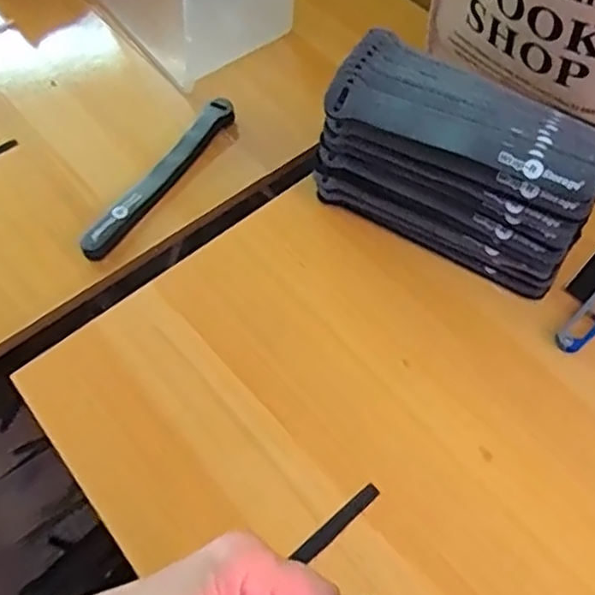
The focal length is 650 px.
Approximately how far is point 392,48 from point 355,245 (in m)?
0.158

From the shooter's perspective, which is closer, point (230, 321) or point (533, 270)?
point (533, 270)

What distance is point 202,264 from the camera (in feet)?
1.698

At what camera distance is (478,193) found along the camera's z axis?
0.446 m

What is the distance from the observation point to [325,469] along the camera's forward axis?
0.489 m

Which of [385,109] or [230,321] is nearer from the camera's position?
[385,109]

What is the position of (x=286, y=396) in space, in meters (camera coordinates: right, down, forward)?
(-0.007, 0.072, 0.505)

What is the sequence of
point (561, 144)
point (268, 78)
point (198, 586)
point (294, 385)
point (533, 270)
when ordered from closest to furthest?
point (198, 586) → point (561, 144) → point (533, 270) → point (294, 385) → point (268, 78)

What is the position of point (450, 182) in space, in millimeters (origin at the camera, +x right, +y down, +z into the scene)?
(111, -83, 455)

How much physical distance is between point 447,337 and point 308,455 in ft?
0.434

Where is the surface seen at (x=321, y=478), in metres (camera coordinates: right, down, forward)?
(0.019, 0.127, 0.488)

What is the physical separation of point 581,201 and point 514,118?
7.8 cm

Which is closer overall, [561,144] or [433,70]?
[561,144]

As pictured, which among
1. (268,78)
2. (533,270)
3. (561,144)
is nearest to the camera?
(561,144)

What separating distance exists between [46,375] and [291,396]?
0.563 ft

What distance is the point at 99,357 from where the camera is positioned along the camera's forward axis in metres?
0.499

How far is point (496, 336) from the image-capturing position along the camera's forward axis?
481mm

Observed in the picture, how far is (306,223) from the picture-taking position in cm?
52.9

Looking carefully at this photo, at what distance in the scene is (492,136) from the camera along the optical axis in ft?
1.405

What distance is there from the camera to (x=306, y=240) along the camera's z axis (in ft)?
1.724

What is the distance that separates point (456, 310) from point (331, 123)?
17.1cm

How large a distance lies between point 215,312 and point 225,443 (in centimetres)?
9.6

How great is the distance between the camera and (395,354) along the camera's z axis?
0.499 m
